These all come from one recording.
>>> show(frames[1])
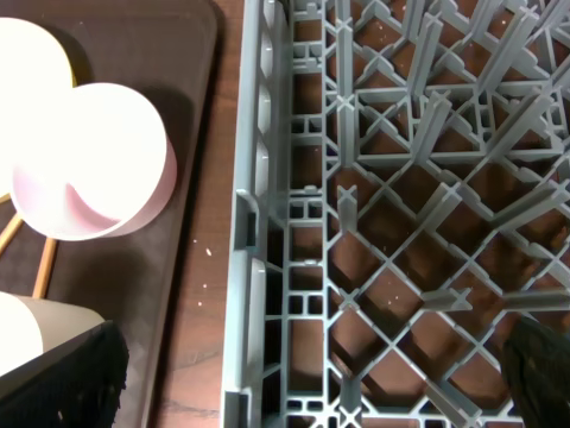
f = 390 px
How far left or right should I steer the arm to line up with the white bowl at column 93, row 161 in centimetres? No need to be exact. left 18
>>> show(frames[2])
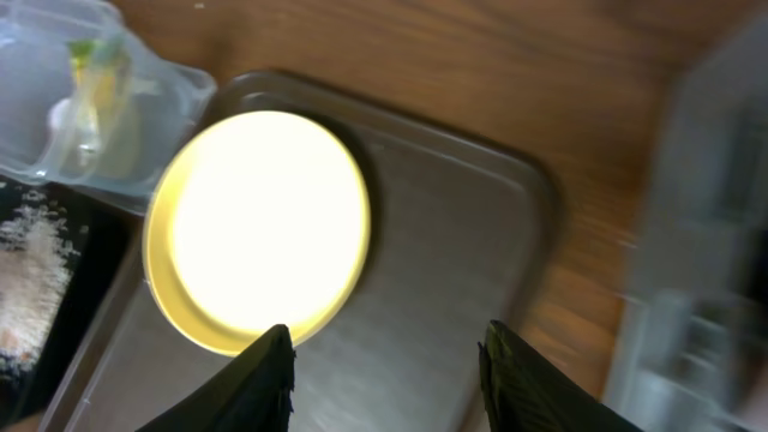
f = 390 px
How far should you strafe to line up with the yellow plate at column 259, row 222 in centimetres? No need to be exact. left 10
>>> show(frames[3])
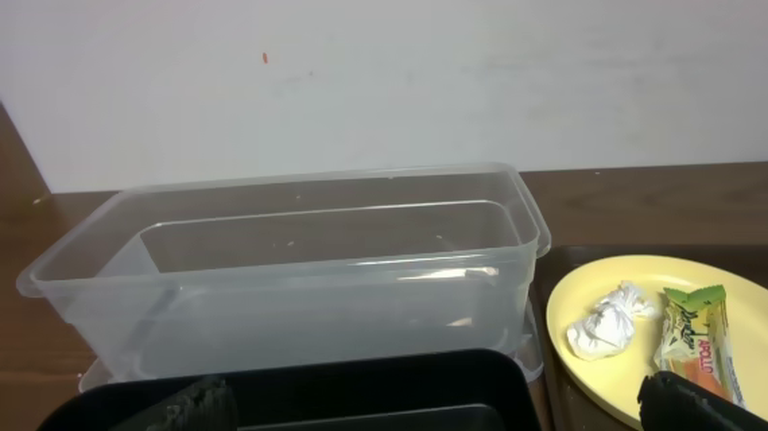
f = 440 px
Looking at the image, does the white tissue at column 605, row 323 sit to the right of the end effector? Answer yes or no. Yes
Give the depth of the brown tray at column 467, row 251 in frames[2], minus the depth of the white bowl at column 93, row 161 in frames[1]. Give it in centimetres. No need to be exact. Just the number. -4
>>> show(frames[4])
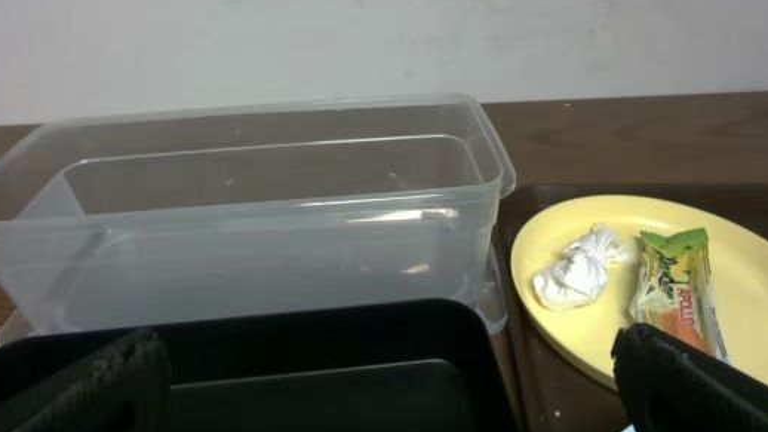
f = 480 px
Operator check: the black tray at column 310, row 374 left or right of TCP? left
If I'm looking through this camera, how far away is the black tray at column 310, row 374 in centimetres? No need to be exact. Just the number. 28
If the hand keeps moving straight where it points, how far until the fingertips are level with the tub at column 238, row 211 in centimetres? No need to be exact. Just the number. 15
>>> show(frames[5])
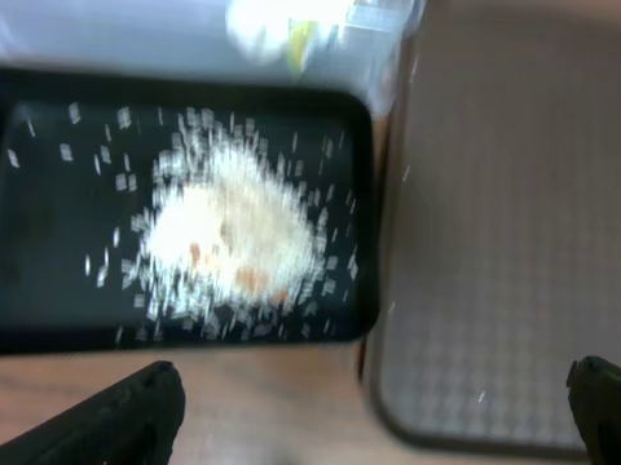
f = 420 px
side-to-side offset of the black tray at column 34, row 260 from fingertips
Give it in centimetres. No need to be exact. left 22
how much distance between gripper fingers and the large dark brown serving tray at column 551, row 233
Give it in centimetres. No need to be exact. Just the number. 30
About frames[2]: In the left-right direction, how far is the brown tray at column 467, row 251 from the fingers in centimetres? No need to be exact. right 6
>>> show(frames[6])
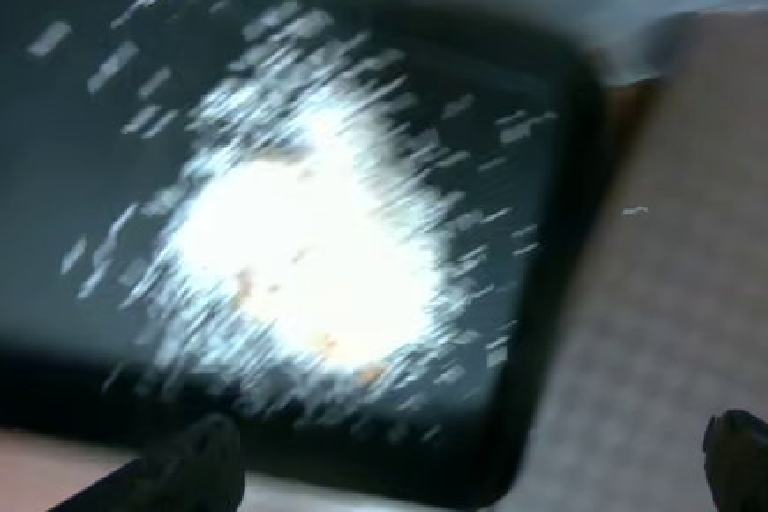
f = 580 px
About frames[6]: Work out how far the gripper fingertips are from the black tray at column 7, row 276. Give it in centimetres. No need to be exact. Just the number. 23
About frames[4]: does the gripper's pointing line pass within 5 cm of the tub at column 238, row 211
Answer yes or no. No
